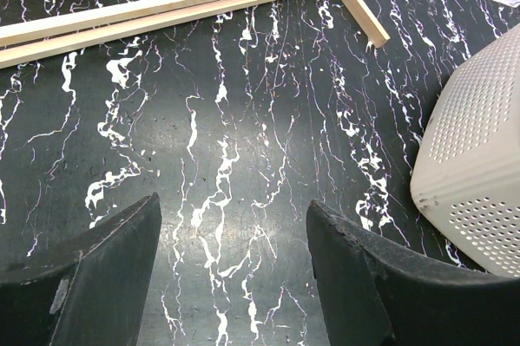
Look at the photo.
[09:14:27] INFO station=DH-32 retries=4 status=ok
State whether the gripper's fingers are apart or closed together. Apart, with nothing between them
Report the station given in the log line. The station is DH-32.
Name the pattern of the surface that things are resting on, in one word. Marbled
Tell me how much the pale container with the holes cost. Can't tell from the photo.
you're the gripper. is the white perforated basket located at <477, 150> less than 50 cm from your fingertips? Yes
